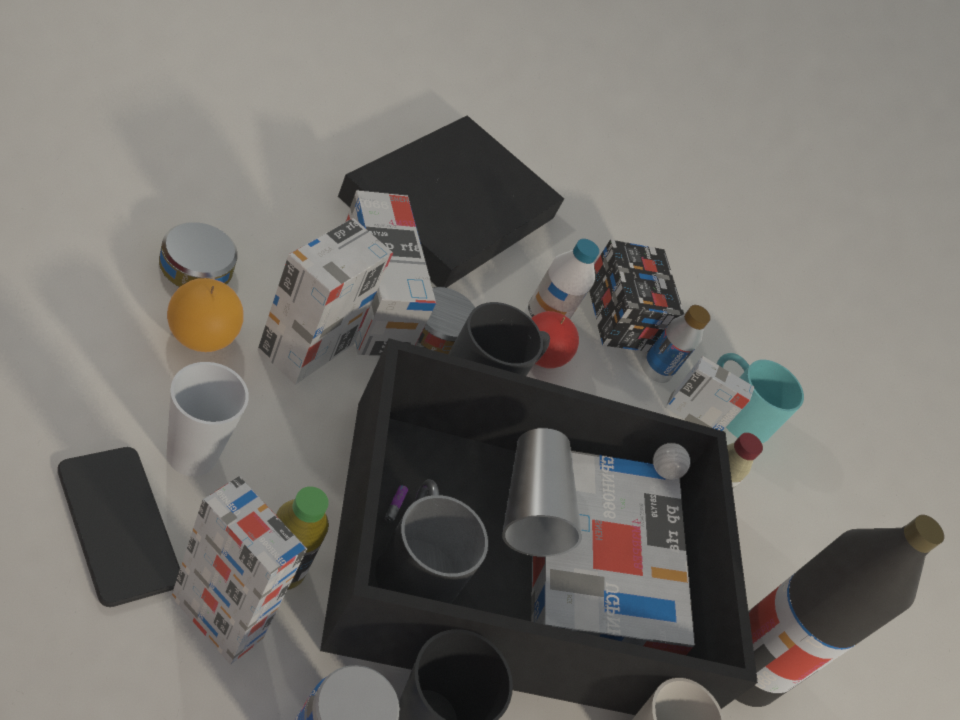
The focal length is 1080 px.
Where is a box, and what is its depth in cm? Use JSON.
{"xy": [709, 395], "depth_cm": 134.3}
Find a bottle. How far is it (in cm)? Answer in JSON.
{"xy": [675, 344], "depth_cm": 135.8}
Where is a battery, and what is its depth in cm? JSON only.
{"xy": [396, 503], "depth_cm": 113.3}
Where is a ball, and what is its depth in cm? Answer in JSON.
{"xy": [671, 461], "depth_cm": 116.7}
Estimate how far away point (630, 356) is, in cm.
142.1
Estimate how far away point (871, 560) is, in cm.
97.9
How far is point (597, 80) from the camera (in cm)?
181.1
